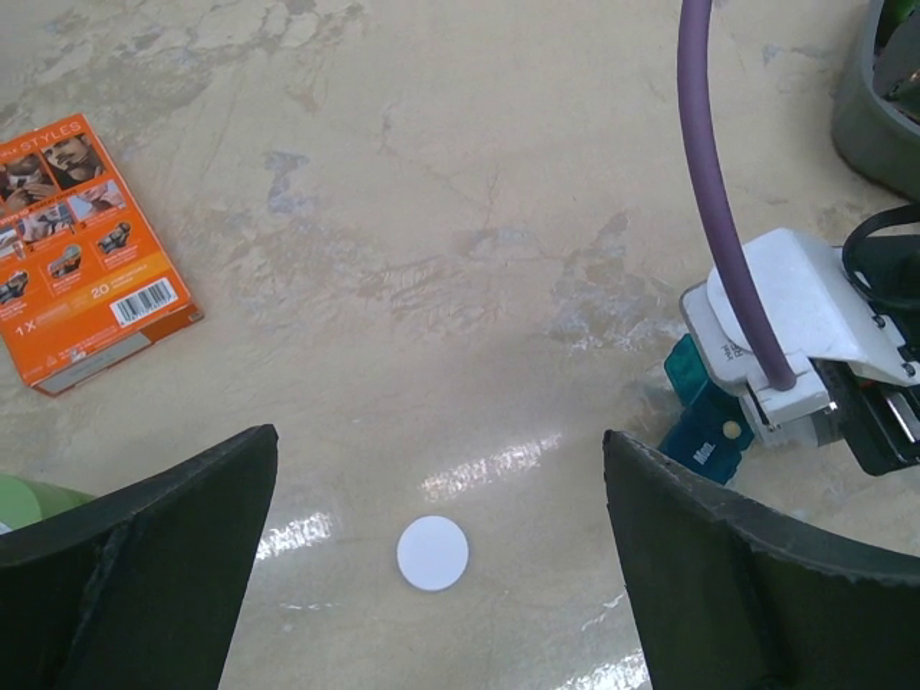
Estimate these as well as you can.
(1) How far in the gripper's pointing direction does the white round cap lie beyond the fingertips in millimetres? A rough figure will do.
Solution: 42
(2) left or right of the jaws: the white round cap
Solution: left
